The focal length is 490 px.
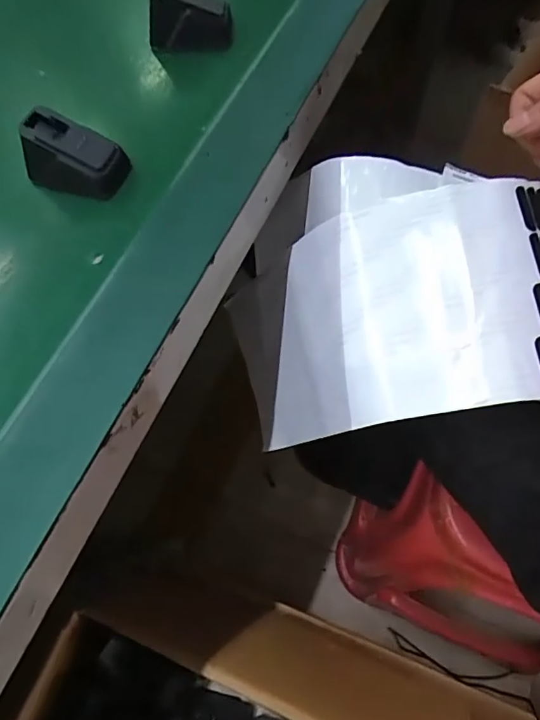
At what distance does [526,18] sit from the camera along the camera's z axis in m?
1.283

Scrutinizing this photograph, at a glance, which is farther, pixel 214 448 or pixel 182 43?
pixel 214 448

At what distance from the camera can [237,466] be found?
38.07 inches

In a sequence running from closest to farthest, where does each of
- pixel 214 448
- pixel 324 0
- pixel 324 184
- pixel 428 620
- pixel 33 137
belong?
pixel 33 137 → pixel 324 184 → pixel 324 0 → pixel 428 620 → pixel 214 448

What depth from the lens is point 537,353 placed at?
1.048ft

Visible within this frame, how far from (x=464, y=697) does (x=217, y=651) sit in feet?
1.015

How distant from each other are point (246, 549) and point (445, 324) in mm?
708

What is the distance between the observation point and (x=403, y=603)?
74.6cm

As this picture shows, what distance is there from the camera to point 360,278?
373mm

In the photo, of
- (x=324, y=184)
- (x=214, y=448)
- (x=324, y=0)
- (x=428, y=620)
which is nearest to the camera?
(x=324, y=184)

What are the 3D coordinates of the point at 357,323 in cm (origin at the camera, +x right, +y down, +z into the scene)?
(6.5, -2.7, 36.9)

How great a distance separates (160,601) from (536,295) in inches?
21.51

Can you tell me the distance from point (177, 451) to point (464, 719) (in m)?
0.602

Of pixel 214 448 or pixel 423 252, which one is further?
pixel 214 448

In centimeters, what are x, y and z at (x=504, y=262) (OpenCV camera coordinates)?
(16.2, -6.7, 34.0)

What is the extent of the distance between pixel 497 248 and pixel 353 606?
747 mm

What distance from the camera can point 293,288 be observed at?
422 millimetres

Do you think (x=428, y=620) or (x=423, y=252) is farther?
(x=428, y=620)

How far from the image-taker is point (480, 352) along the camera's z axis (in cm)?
32.3

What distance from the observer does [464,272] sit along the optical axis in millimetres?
339

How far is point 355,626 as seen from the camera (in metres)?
0.869

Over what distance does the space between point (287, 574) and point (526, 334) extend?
2.370 feet

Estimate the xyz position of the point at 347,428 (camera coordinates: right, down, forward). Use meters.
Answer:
(0.059, 0.051, 0.373)
